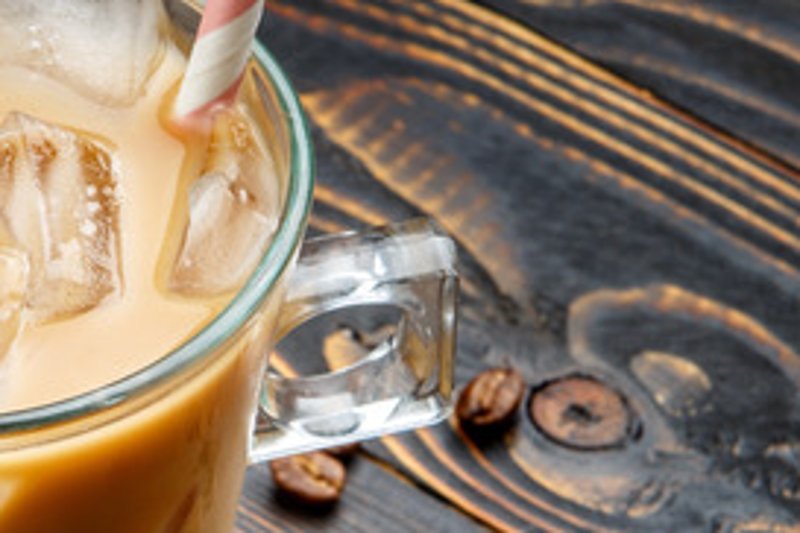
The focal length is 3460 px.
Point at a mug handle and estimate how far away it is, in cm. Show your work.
Position in the image: (379, 347)
Opposite edges: (265, 461), (435, 226)
Size in pixels = √((435 - 265)² + (461 - 226)²) = 290 px
Actual size ≈ 3.9 cm
Distance from the camera = focal length × actual size / size in pixels = 3460 × 3.9 / 290 = 46.5 cm
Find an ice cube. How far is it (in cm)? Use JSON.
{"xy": [57, 24], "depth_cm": 43.8}
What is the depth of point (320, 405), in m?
0.46
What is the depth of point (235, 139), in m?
0.43
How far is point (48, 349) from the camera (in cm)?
41.0
